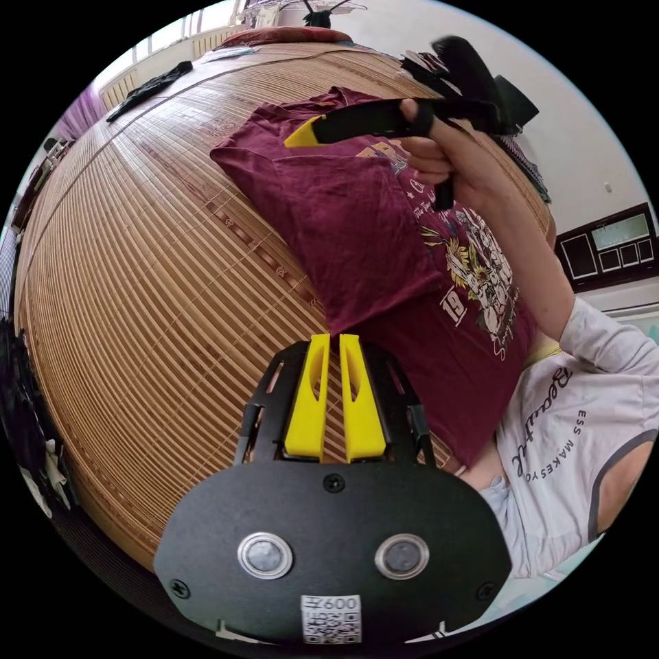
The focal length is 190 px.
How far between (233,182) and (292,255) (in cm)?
18.1

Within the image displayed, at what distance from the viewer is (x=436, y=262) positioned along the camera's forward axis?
304mm

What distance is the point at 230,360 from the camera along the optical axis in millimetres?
233

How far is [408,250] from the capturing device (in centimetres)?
28.9

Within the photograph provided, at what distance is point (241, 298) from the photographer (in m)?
0.242

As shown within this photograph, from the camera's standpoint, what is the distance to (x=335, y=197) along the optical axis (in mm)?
267

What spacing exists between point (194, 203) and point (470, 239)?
54.4 centimetres

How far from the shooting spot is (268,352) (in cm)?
24.7

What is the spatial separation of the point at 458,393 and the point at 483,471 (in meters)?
0.336

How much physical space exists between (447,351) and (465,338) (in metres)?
0.055

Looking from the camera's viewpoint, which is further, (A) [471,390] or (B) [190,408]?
(A) [471,390]

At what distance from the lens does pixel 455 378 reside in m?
0.315

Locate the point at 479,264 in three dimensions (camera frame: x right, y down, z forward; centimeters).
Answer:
(32.1, -15.5, 33.6)

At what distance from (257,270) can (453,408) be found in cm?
41.6

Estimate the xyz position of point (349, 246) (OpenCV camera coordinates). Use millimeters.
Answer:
(24, -131, 269)

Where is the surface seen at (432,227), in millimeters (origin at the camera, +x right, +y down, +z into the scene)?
(187, -203, 305)

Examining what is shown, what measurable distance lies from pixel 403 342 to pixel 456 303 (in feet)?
0.451

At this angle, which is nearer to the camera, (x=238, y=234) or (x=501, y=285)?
(x=238, y=234)

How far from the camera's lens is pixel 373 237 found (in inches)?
10.92

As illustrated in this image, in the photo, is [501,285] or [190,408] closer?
[190,408]

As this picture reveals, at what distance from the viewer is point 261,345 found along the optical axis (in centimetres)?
24.5
